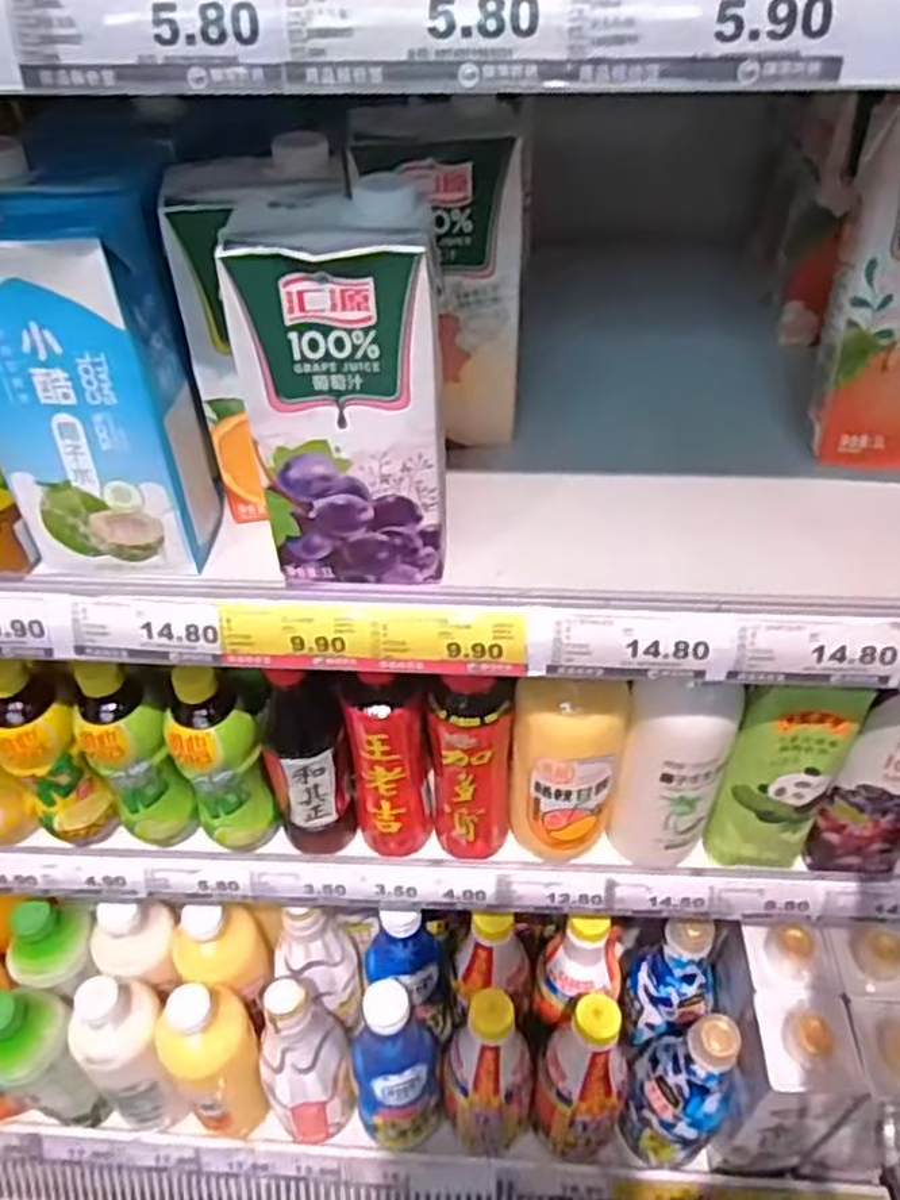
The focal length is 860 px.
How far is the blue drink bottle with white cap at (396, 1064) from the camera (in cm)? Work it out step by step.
Edges: (391, 978), (399, 1150)
True size ≈ 16.6 cm
Size in pixels = √((399 − 391)² + (1150 − 978)²) = 172 px
Depth = focal length × true size / size in pixels = 860 × 16.6 / 172 = 83.0 cm
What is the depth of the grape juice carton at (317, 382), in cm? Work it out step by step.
Edges: (322, 196), (372, 585)
True size ≈ 20.0 cm
Size in pixels = √((372 − 322)² + (585 − 196)²) = 392 px
Depth = focal length × true size / size in pixels = 860 × 20.0 / 392 = 43.9 cm
